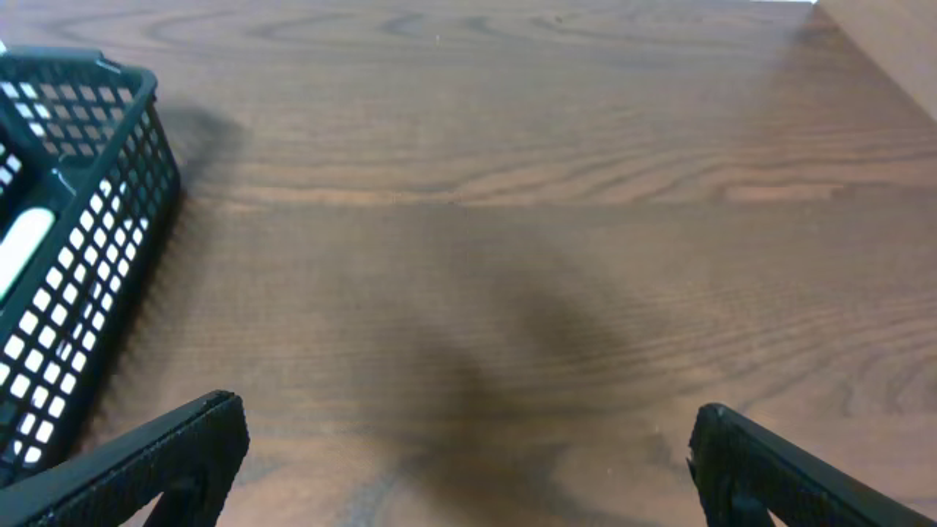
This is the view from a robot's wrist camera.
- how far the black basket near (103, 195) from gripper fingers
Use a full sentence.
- The gap between the jaw tips and the black basket near (103, 195) is about 10.6 inches.
